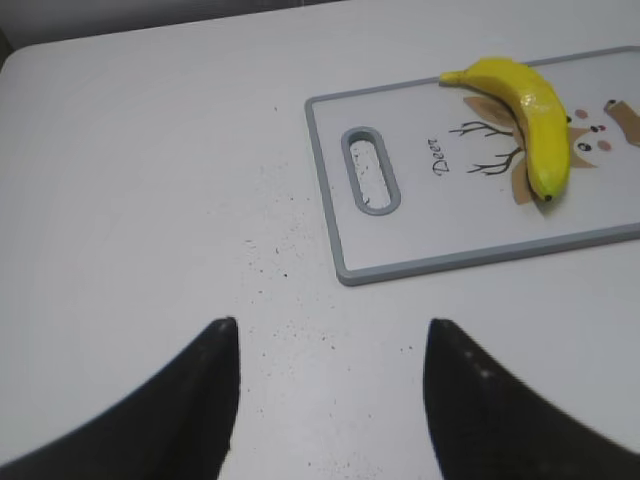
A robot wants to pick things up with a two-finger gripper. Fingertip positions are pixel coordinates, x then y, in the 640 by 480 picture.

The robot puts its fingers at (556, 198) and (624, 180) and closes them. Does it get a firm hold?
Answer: No

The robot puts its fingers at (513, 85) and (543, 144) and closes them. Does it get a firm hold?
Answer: No

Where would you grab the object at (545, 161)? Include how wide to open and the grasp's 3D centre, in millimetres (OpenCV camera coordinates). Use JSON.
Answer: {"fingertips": [[490, 129], [566, 104]], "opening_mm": 79, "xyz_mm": [193, -98, 458]}

